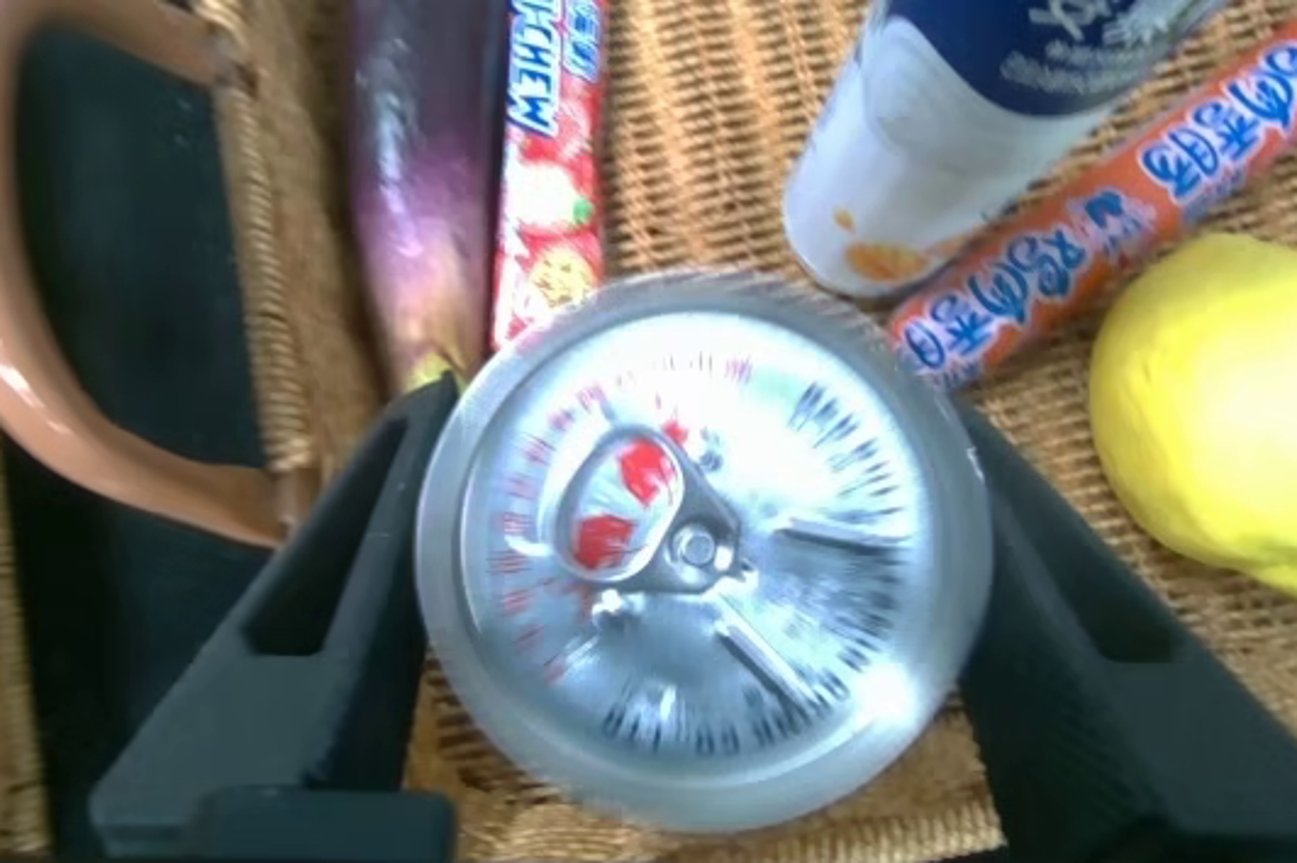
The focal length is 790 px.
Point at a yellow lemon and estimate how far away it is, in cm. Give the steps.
Position in the image: (1259, 403)
Edges: (1244, 235), (1244, 574)
Size in the image = 574 - 235 = 339 px
Actual size: about 8.4 cm
Depth = focal length * actual size / size in the image = 790 * 8.4 / 339 = 19.6 cm
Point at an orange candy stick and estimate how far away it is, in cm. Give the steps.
Position in the image: (1134, 196)
Edges: (1119, 146), (1178, 227)
Size in the image = sqrt((1178 - 1119)^2 + (227 - 146)^2) = 100 px
Actual size: about 2.7 cm
Depth = focal length * actual size / size in the image = 790 * 2.7 / 100 = 21.3 cm
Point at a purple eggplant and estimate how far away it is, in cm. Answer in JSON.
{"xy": [415, 184], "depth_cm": 21.3}
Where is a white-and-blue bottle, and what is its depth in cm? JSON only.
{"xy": [988, 125], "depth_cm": 13.9}
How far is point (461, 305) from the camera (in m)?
0.21
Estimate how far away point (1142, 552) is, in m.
0.23
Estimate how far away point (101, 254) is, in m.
0.25
